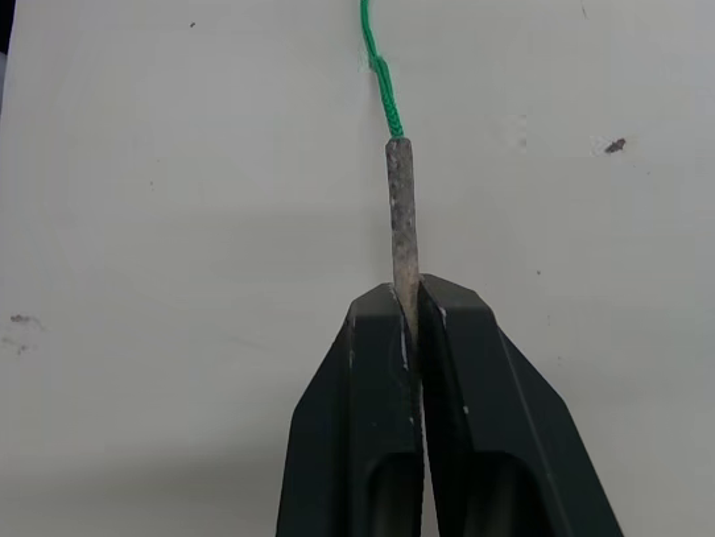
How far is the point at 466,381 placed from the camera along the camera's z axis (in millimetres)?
66

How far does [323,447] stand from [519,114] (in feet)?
0.367

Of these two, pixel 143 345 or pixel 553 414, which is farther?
pixel 143 345

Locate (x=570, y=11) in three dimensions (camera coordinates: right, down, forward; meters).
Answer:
(0.065, -0.079, 0.156)

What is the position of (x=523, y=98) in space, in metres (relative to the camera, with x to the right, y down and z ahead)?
(0.046, -0.047, 0.143)

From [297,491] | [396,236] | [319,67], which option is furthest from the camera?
[319,67]

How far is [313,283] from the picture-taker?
0.121 metres

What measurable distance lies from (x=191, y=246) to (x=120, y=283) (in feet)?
0.060

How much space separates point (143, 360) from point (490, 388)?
8.2cm

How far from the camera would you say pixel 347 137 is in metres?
0.133

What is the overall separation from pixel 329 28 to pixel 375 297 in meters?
0.097

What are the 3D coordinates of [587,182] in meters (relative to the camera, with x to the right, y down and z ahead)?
(0.061, -0.023, 0.136)

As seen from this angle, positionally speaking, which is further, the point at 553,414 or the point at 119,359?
the point at 119,359

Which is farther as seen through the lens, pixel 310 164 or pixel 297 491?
pixel 310 164

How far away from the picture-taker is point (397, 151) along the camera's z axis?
0.401ft

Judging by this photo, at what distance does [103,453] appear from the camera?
0.108 meters

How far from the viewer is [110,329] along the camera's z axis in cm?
11.7

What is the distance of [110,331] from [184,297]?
1.8 centimetres

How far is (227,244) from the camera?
12.4 cm

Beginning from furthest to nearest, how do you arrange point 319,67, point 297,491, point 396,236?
point 319,67 > point 396,236 > point 297,491

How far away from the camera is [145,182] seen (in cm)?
12.9

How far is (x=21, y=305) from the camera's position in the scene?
11.8 centimetres

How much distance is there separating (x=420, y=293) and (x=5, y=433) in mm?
93
